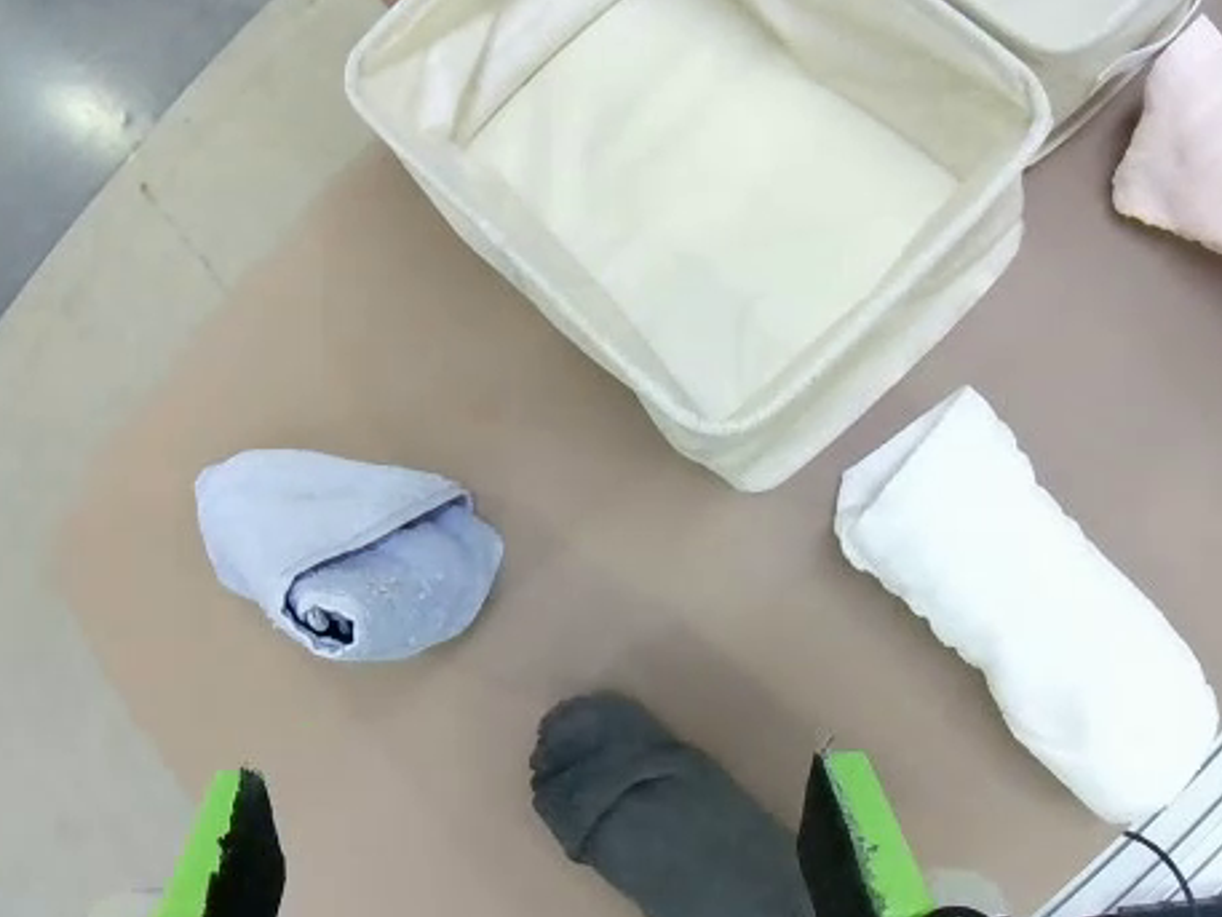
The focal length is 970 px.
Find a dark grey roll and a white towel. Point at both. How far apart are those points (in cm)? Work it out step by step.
Dark grey roll: pixel (637, 806), depth ≈ 43.4 cm
White towel: pixel (947, 514), depth ≈ 39.3 cm
Difference in the image plane ≈ 18.8 cm
Depth difference = 43.4 - 39.3 = 4.1 cm
Distance = √(difference in the image plane² + depth difference²) = √(18.8² + 4.1²) = 19.2 cm
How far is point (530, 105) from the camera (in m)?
0.530
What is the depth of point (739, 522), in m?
0.493
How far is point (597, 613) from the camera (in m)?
0.514
